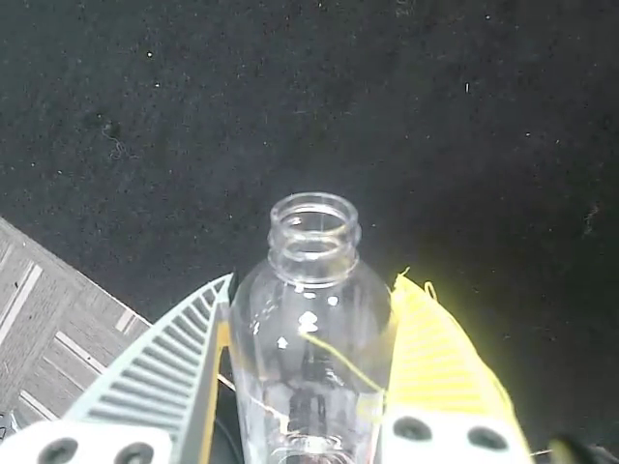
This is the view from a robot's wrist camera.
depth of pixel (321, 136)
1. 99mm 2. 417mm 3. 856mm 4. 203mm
4
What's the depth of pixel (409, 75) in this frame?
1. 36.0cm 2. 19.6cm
2
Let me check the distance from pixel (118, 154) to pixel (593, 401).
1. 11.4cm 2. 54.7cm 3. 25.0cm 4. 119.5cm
3
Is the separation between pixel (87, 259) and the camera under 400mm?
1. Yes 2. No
1
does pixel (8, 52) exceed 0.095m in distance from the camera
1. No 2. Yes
2
